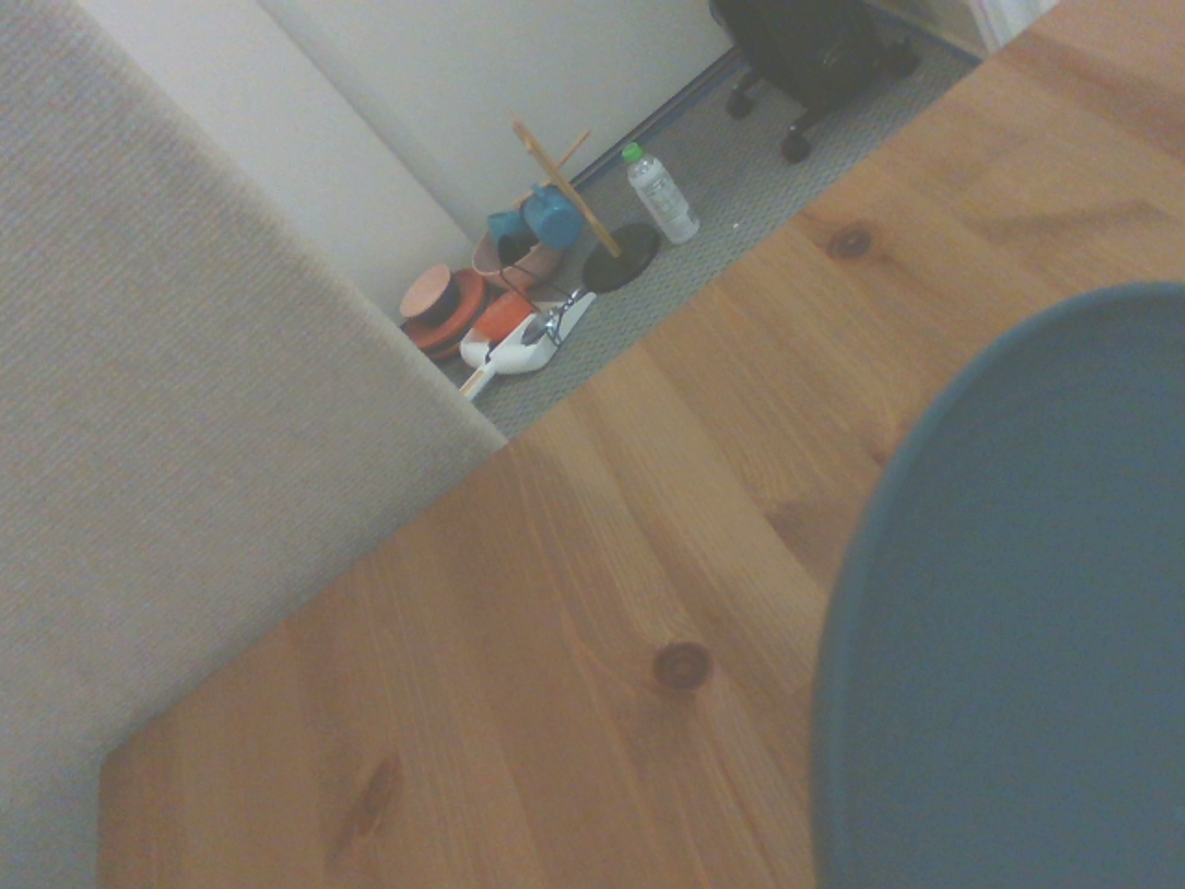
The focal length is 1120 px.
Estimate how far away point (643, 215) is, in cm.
242.2
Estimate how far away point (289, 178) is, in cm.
239.2
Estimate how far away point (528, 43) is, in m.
2.43
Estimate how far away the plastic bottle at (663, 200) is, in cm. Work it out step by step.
Real size ≈ 22.1 cm
Endpoints: (628, 147), (689, 239)
Apparent size = √((689 − 628)² + (239 − 147)²) = 110 px
Depth = focal length × real size ÷ apparent size = 1120 × 22.1 ÷ 110 = 225.0 cm
